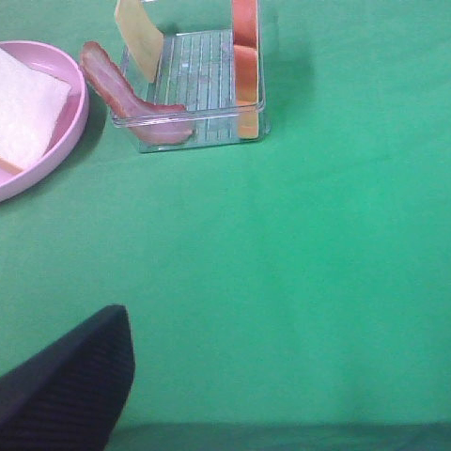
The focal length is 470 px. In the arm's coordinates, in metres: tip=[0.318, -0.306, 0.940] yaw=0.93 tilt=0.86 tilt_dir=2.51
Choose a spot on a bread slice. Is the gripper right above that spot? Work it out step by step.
Bread slice: pixel (29, 98)
Going straight down, the gripper lands at: (290, 410)
Offset right in the image ~ -0.246 m
Offset up in the image ~ 0.276 m
Image right, in the arm's axes = (cos(yaw), sin(yaw)) = (cos(0.93), sin(0.93)) = (0.598, 0.802)
Image up, in the arm's axes = (-sin(yaw), cos(yaw)) = (-0.802, 0.598)
Move = offset right * image right + offset up * image up = -0.246 * (0.598, 0.802) + 0.276 * (-0.802, 0.598) = (-0.368, -0.032) m
Target = tip + move = (0.318, -0.306) + (-0.368, -0.032) = (-0.050, -0.338) m
Length of the move = sqrt((-0.368)**2 + (-0.032)**2) = 0.369 m
Lined up (within 0.02 m)? 0.369 >= 0.02, so no
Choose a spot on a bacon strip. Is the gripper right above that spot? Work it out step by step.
Bacon strip: pixel (101, 70)
Going straight down, the gripper lands at: (290, 410)
Offset right in the image ~ -0.154 m
Offset up in the image ~ 0.253 m
Image right, in the arm's axes = (cos(yaw), sin(yaw)) = (cos(0.93), sin(0.93)) = (0.598, 0.802)
Image up, in the arm's axes = (-sin(yaw), cos(yaw)) = (-0.802, 0.598)
Move = offset right * image right + offset up * image up = -0.154 * (0.598, 0.802) + 0.253 * (-0.802, 0.598) = (-0.295, 0.028) m
Target = tip + move = (0.318, -0.306) + (-0.295, 0.028) = (0.023, -0.278) m
Length of the move = sqrt((-0.295)**2 + 0.028**2) = 0.296 m
Lined up (within 0.02 m)? 0.296 >= 0.02, so no
